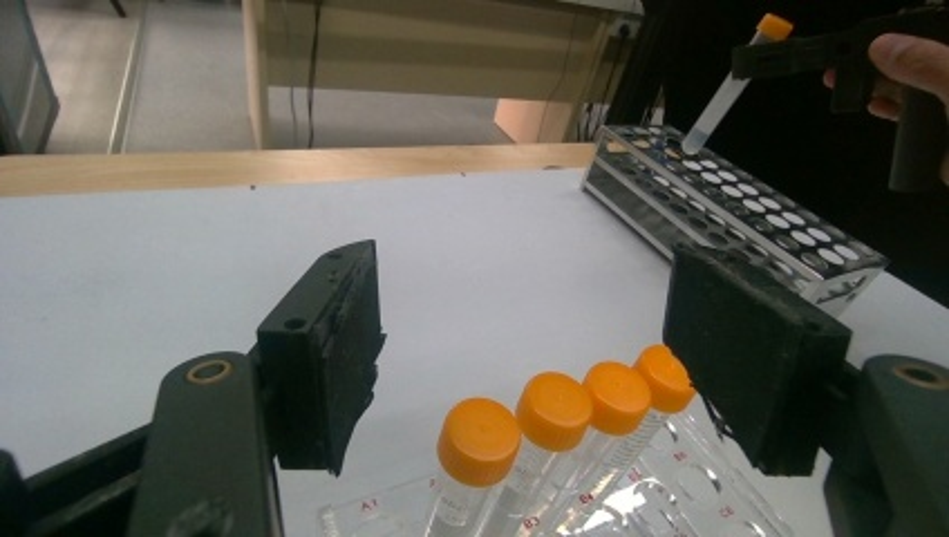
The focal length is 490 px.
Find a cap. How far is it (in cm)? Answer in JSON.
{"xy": [614, 383], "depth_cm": 14.9}
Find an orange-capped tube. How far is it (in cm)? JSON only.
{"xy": [480, 439], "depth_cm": 12.4}
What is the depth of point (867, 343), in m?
0.407
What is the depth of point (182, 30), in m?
2.742
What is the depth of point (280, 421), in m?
0.074
